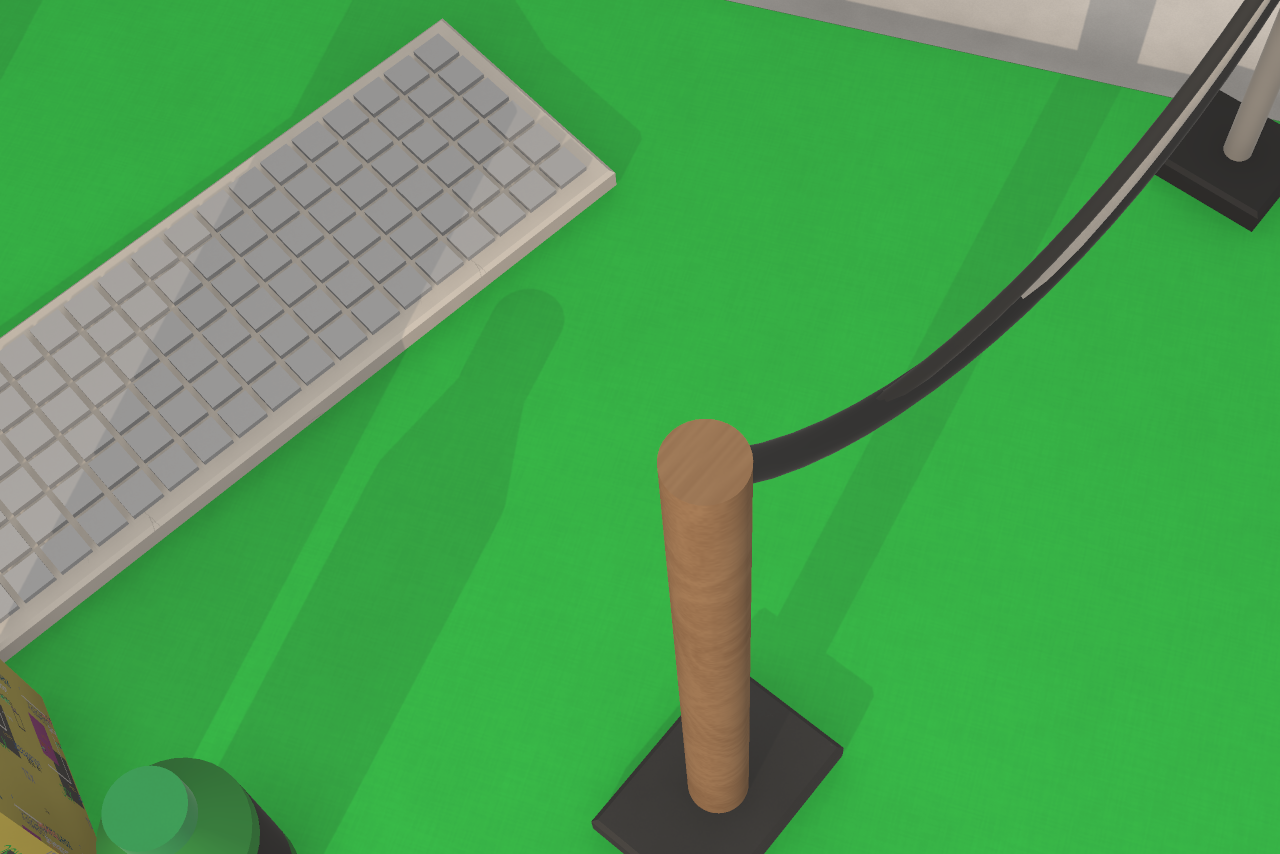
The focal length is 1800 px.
Q1. Depth reading at the keyboard at (264, 311), in mm? A rough figure will do. Return JSON.
A1. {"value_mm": 826}

Q2. Depth reading at pixel (362, 358), in mm? A rough figure will do. Return JSON.
A2. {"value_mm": 816}

Q3. Depth reading at the bottle at (185, 813), in mm? A rough figure will do. Return JSON.
A3. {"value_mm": 618}

Q4. Depth reading at pixel (809, 69), in mm? A rough figure will do. Return JSON.
A4. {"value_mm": 893}

Q5. Depth reading at pixel (164, 243), in mm? A rough figure will do. Return JSON.
A5. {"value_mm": 846}

Q6. Depth reading at pixel (164, 823), in mm? A rough figure will do. Return JSON.
A6. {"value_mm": 617}

Q7. Please report the distance between the lens and pixel (518, 201). Measure in mm. A rough figure will do. Return JSON.
A7. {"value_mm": 850}

